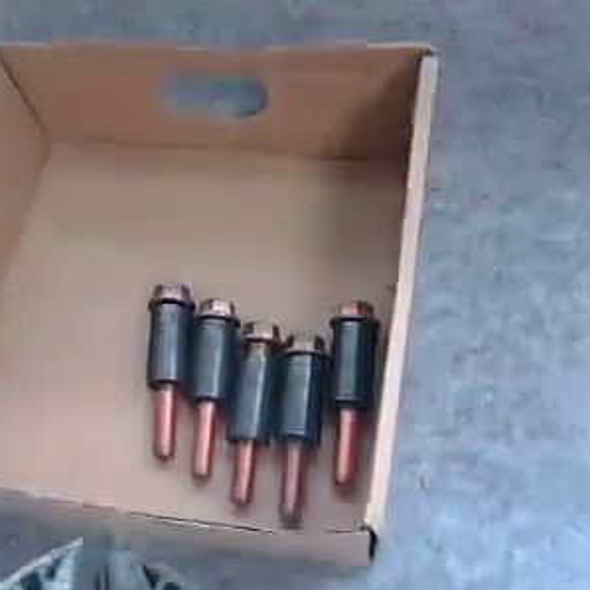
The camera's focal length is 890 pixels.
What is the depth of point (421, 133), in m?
0.322
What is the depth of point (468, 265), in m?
0.370
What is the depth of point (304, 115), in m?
0.381
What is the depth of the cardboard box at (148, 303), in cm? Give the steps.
Real span ≈ 19.6 cm
Edges: (120, 531), (181, 48)
Span in the image = sqrt((181 - 120)^2 + (531 - 48)^2) = 487 px
Depth = focal length * real span / span in the image = 890 * 19.6 / 487 = 35.8 cm
